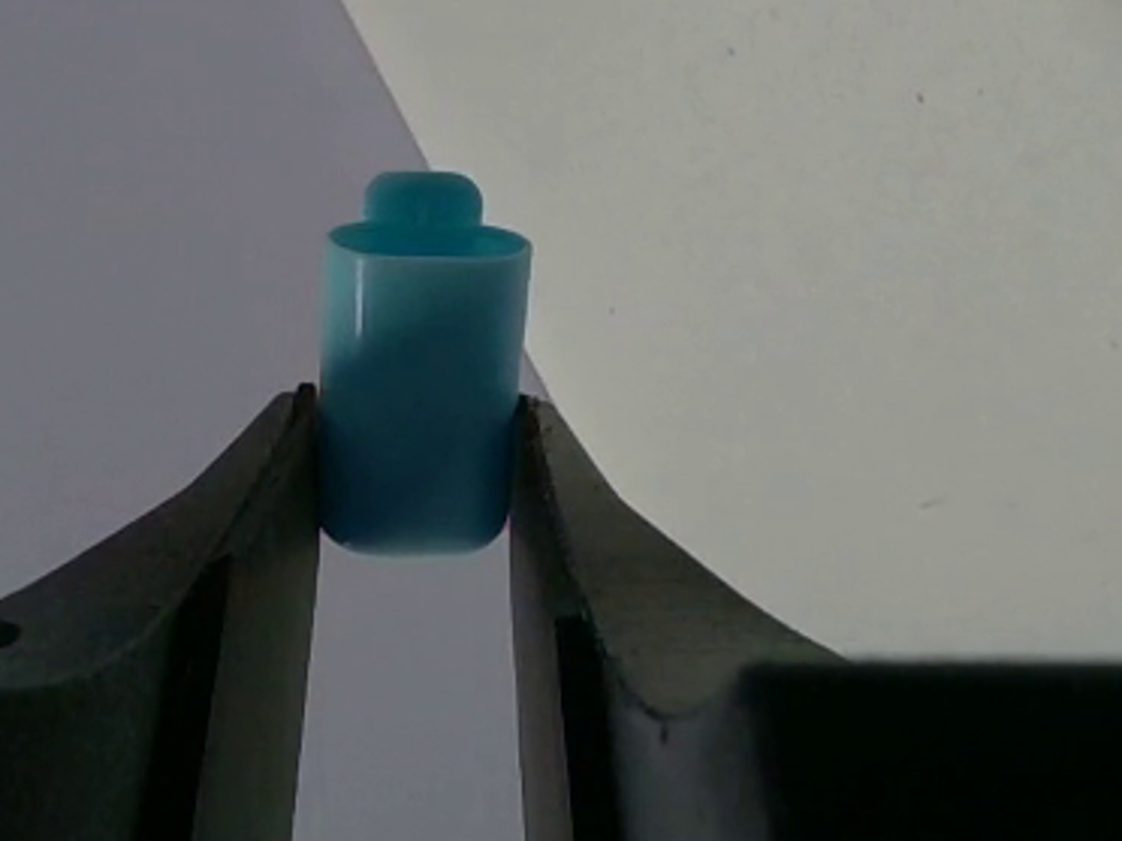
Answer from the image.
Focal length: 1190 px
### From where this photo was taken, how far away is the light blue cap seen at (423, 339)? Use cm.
It's 13 cm away.

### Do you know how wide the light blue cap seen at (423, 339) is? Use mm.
22 mm or so.

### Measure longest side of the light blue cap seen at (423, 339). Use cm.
My estimate is 4 cm.

